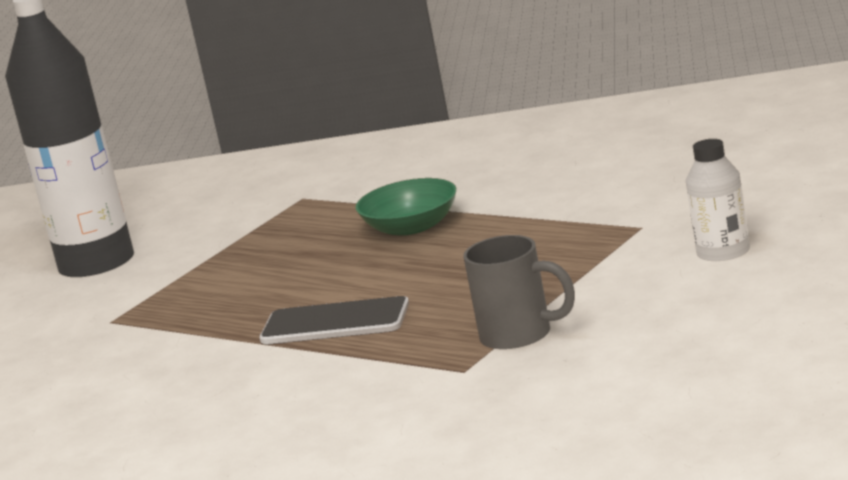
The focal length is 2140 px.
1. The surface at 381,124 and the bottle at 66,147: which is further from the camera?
surface at 381,124
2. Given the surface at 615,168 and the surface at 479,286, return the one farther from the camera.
surface at 615,168
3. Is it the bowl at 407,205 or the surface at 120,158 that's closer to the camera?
bowl at 407,205
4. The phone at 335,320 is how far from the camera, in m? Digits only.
2.12
